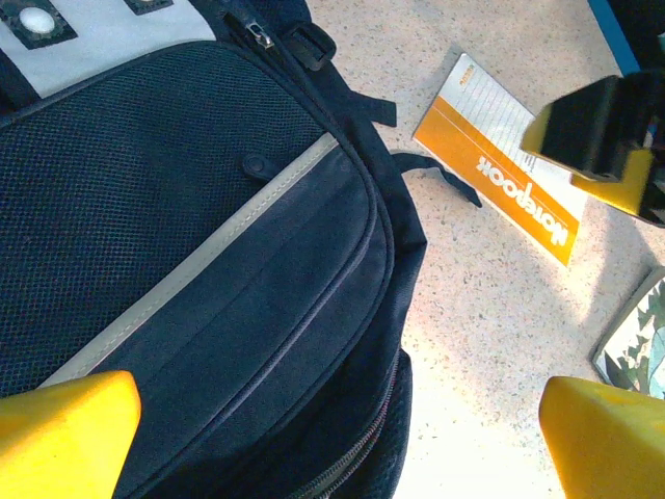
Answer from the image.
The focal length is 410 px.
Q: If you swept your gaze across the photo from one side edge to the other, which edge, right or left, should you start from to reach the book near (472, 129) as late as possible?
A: left
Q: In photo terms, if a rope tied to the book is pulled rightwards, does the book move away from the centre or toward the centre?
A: away from the centre
